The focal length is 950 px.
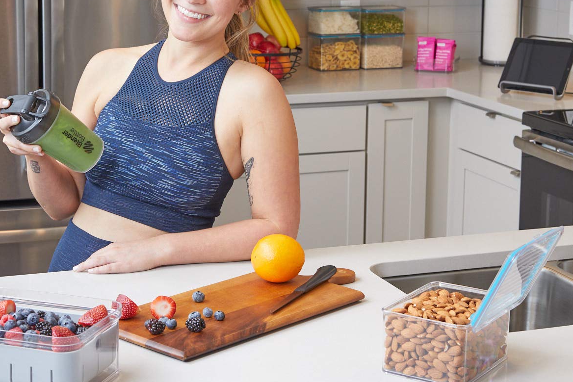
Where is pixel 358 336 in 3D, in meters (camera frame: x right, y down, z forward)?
(0.10, 0.20, 1.36)

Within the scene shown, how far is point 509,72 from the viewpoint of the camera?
3.43 metres

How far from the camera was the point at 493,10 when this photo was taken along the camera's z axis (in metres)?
3.95

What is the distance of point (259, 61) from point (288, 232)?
72.1 inches

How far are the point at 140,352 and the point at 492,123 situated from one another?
90.2 inches

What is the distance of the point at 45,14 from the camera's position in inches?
110

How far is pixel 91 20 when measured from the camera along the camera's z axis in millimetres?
2848

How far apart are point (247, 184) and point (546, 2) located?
272 cm

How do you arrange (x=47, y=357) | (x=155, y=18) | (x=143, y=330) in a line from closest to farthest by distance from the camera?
(x=47, y=357) < (x=143, y=330) < (x=155, y=18)

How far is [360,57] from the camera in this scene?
3.91 metres

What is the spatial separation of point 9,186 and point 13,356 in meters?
1.84

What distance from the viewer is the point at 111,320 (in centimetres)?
119

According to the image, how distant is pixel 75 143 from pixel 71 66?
1504 mm

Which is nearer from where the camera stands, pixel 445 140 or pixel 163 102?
pixel 163 102

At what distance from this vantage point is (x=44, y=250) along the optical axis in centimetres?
297

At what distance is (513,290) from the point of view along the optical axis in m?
1.23

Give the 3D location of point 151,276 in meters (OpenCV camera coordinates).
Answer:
(-0.22, 0.14, 1.57)

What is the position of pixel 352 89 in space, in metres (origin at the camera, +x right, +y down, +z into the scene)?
(0.24, -0.37, 3.44)

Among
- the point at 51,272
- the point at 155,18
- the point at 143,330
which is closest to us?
the point at 143,330

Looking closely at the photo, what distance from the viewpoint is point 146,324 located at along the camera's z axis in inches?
51.8

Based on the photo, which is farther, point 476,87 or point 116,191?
point 476,87

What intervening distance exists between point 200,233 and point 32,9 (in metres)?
1.43
